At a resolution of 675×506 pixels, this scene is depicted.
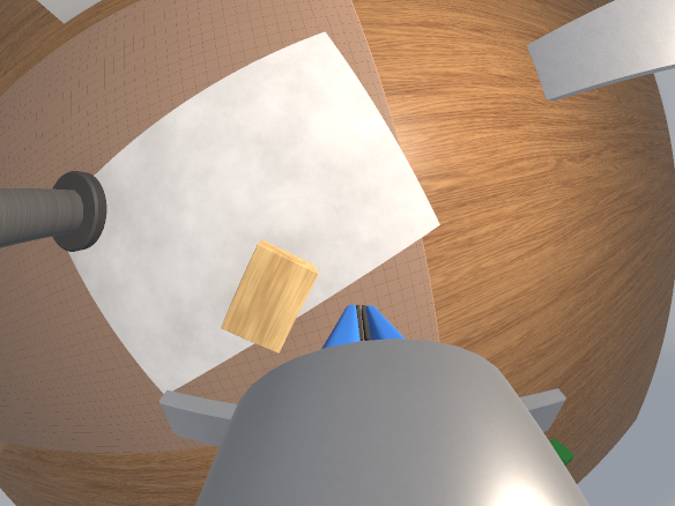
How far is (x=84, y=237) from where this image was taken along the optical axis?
221 millimetres

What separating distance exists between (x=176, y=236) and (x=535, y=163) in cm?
144.0

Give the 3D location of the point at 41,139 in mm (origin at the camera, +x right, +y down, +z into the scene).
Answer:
(-384, -147, 203)

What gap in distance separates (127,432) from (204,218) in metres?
0.340

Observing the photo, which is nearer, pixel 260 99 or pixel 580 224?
pixel 260 99

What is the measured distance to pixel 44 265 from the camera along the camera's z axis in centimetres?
22.7

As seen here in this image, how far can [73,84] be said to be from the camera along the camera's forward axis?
20.3cm

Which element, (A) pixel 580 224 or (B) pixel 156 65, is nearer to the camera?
(B) pixel 156 65

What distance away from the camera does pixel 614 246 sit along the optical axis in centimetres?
131.7

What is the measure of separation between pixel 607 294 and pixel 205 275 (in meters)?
2.335

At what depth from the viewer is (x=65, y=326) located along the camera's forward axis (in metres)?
0.243

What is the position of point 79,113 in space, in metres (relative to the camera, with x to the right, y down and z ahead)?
(-0.312, -0.167, 0.213)

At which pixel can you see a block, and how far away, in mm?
(269, 296), 243 mm

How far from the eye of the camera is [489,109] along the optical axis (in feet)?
3.293

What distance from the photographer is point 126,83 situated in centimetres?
22.2

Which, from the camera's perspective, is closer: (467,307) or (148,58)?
(148,58)

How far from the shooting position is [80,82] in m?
0.205

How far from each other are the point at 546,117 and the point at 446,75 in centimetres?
63.1
